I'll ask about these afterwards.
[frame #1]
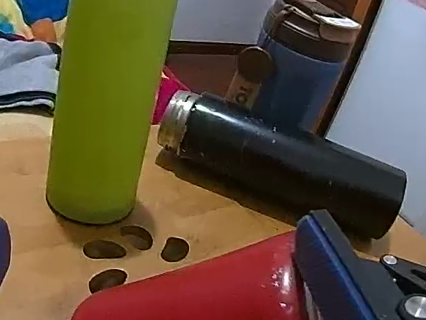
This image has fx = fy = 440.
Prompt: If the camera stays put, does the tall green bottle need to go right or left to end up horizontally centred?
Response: right

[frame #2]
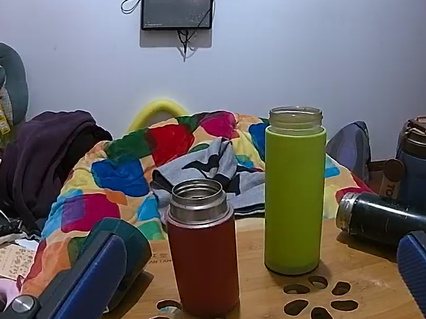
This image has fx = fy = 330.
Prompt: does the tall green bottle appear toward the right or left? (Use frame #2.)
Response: right

